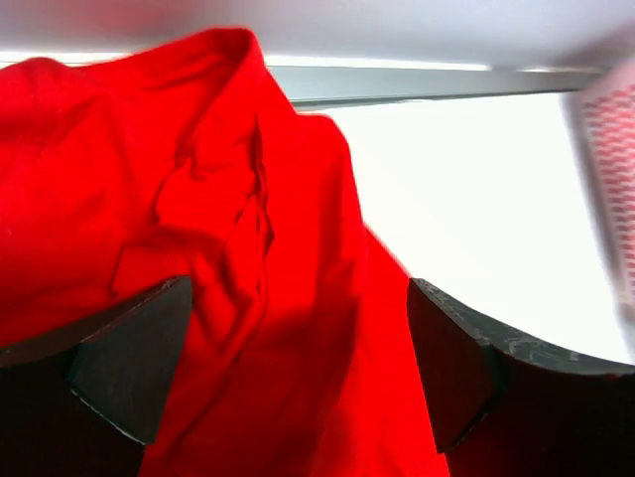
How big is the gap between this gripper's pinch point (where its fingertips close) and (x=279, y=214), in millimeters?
41

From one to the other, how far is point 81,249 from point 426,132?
0.22 m

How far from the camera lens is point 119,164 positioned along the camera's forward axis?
15.2cm

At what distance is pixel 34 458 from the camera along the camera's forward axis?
0.07 metres

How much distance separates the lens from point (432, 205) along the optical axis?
25.5cm

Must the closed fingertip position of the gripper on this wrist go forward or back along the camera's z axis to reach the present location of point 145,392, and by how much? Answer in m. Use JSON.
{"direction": "back", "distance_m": 0.037}

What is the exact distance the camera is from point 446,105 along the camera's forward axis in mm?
285

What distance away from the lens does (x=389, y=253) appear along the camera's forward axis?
21.3 centimetres

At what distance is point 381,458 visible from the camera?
0.18m

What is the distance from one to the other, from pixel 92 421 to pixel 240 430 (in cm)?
7.4

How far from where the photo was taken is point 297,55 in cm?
22.7

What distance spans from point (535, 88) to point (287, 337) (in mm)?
373

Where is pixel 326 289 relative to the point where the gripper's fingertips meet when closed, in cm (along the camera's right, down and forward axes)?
(1.3, 0.5, 2.8)

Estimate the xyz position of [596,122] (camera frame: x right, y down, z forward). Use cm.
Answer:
(30.2, -12.6, 40.6)

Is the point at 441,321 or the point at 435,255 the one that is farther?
the point at 435,255

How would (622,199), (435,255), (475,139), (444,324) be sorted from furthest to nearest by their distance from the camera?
(622,199)
(475,139)
(435,255)
(444,324)

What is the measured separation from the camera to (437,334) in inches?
4.46

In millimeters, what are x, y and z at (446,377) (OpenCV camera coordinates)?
(37, 36, 105)

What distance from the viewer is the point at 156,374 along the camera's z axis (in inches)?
4.73

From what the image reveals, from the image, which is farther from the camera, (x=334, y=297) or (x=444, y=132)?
(x=444, y=132)

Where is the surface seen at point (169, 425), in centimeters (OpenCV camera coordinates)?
(-5.2, 6.7, 14.2)

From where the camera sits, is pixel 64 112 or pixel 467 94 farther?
pixel 467 94

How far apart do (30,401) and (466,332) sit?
0.09 m

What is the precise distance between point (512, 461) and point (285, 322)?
0.344 ft

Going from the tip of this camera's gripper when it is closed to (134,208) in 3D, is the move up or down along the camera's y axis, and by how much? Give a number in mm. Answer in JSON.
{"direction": "up", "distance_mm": 30}

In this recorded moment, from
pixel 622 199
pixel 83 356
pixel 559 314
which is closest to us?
pixel 83 356

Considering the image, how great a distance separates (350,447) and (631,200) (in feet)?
1.34
